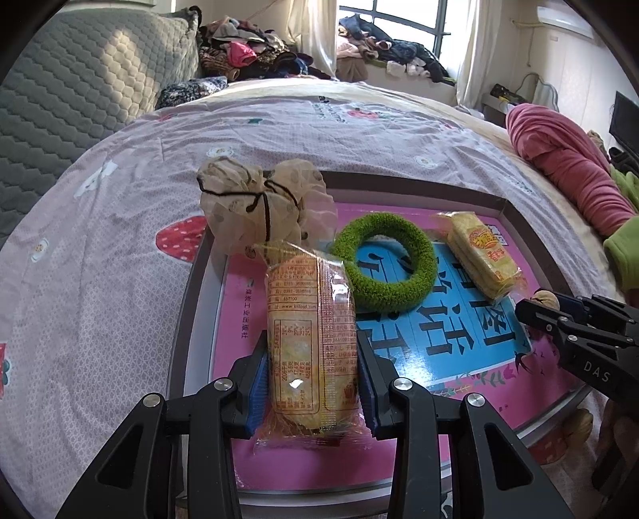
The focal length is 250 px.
So how far away from us is the rice cracker pack near (x=309, y=343) in this picture?
a. 19 centimeters b. 38 centimeters c. 10 centimeters d. 5 centimeters
c. 10 centimeters
what is distance between the pink book near (x=279, y=458) and the rice cracker pack near (x=309, y=343)
a. 4 centimeters b. 6 centimeters
b. 6 centimeters
Check whether the distance from the camera to the pink book near (x=279, y=458) is below 19 centimeters.
a. Yes b. No
a. Yes
How far is the spot at (x=420, y=261) from where the picture was taken?
a. 16 centimeters b. 8 centimeters
a. 16 centimeters
From the camera's point of view, is the spot at (x=434, y=207) or the spot at (x=424, y=253) farther away?
a. the spot at (x=424, y=253) b. the spot at (x=434, y=207)
b. the spot at (x=434, y=207)
Of the spot at (x=316, y=61) and the spot at (x=293, y=438), which has the smaller depth?
a. the spot at (x=316, y=61) b. the spot at (x=293, y=438)
b. the spot at (x=293, y=438)
How far away does the spot at (x=311, y=482) sit from the point where this was shot?
a. 8 centimeters b. 12 centimeters
a. 8 centimeters
How far does the camera sit from the spot at (x=293, y=449)?
a. 6 centimeters b. 26 centimeters c. 10 centimeters d. 16 centimeters
c. 10 centimeters
